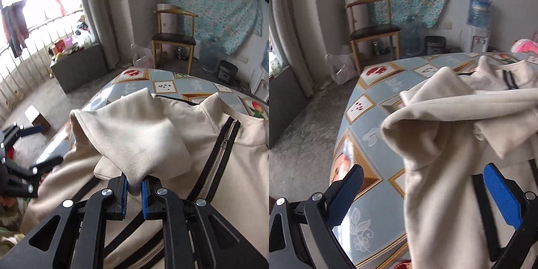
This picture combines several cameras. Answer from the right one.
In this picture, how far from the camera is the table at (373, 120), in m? About 0.272 m
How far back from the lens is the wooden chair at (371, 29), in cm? About 104.3 cm
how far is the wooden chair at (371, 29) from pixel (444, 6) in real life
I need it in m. About 0.940 m
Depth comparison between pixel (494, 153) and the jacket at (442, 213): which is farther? Pixel (494, 153)
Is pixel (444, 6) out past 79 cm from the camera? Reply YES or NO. YES
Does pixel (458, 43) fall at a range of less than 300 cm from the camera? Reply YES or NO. YES
